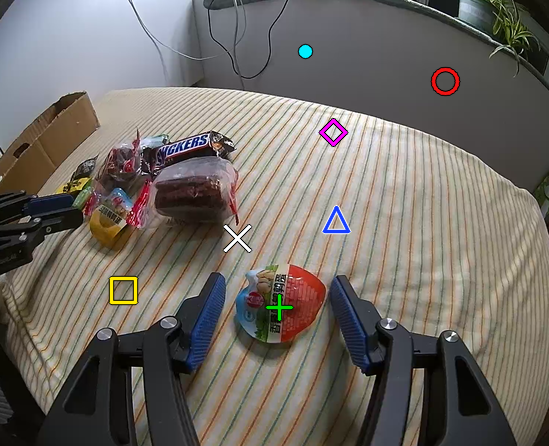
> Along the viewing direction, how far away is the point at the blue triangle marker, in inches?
5.9
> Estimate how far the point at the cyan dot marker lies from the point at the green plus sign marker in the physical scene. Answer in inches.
23.2
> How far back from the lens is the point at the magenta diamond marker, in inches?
8.1
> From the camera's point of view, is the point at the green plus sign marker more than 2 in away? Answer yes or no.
yes
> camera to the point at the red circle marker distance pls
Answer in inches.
13.5
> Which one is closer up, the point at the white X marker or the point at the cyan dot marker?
point at the white X marker
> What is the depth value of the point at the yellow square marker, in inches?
4.8
